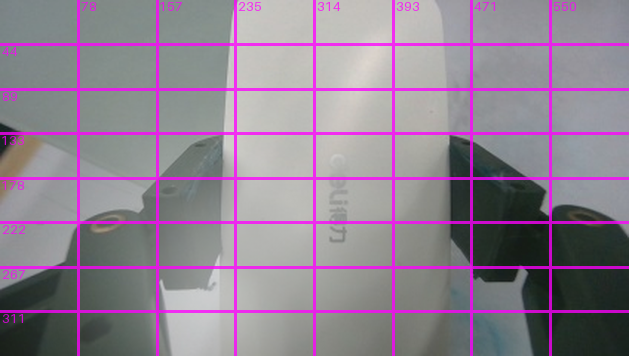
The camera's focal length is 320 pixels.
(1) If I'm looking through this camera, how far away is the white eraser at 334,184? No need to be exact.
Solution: 9 centimeters.
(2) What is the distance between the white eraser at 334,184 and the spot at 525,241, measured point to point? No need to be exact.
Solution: 5 centimeters.
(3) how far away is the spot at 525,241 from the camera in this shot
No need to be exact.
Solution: 7 centimeters.
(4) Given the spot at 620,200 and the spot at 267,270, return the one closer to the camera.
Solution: The spot at 267,270.
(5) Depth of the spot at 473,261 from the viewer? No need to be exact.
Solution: 8 centimeters.
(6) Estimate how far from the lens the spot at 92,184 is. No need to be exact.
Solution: 27 centimeters.
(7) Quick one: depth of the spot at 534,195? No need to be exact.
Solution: 7 centimeters.
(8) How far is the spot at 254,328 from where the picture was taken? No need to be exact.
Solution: 9 centimeters.
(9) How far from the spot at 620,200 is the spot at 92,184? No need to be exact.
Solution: 35 centimeters.
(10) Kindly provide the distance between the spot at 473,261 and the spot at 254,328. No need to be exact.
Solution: 6 centimeters.
